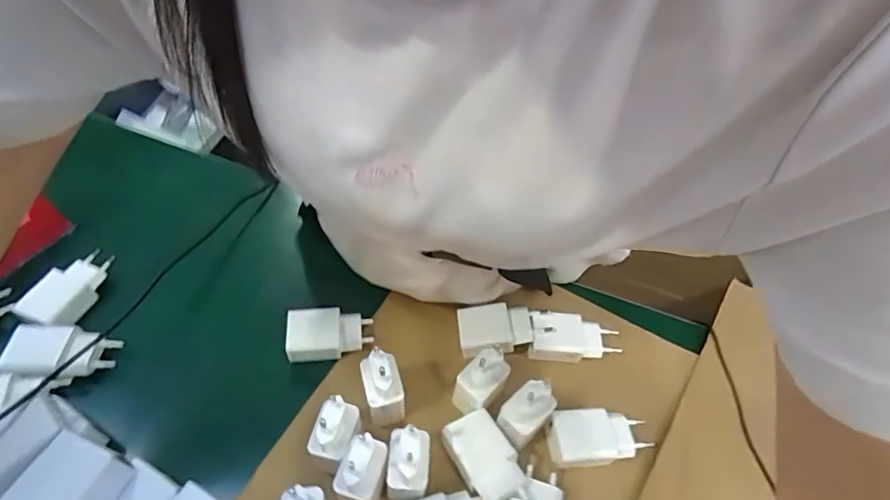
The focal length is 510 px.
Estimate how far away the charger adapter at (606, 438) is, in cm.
40.2
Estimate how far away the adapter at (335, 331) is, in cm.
44.1
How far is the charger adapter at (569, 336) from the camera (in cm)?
45.0
